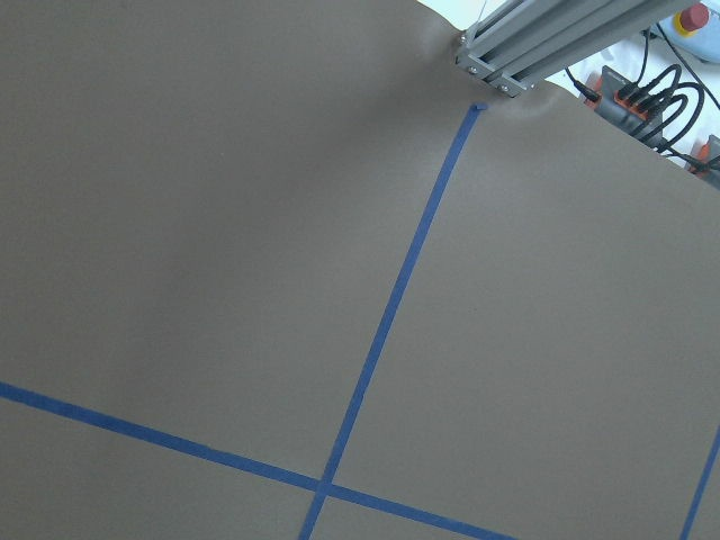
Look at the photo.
distance camera to the spot at pixel (285,474) = 42.1 centimeters.
closest between the spot at pixel (334,70) and the spot at pixel (681,380) = The spot at pixel (334,70).
the spot at pixel (694,212) to the spot at pixel (105,467) depth separation = 14.7 centimeters.
camera depth of the spot at pixel (411,298) = 44.7 centimeters.
sensor-to-spot at pixel (145,370) distance = 38.9 centimeters.
spatial distance the spot at pixel (145,370) to the spot at pixel (411,298) = 21.7 centimeters.
